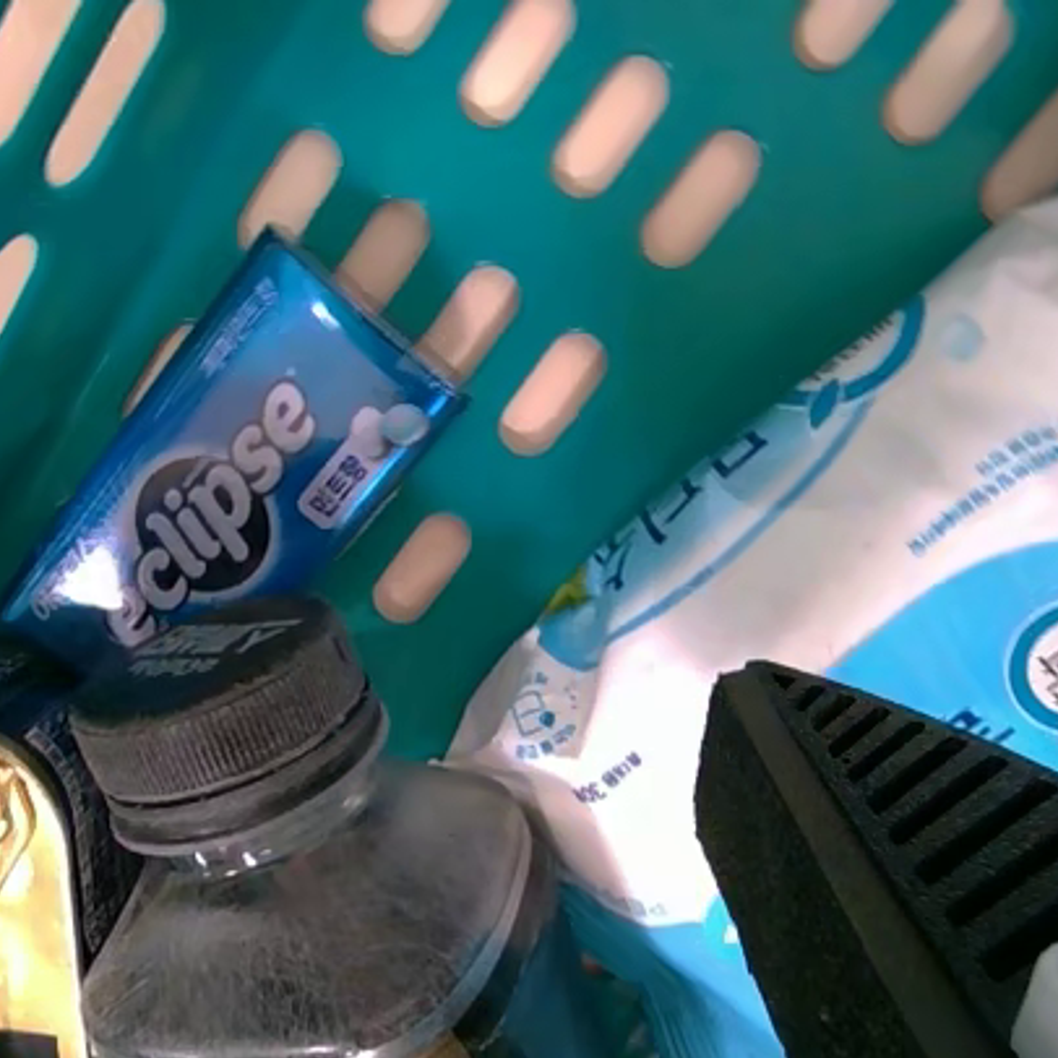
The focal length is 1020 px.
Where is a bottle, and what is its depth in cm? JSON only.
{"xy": [347, 1054], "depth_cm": 12.2}
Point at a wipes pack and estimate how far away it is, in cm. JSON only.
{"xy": [981, 522], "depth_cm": 13.3}
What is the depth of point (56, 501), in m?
0.176
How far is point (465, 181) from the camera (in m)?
0.159
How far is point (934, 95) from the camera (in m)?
0.151
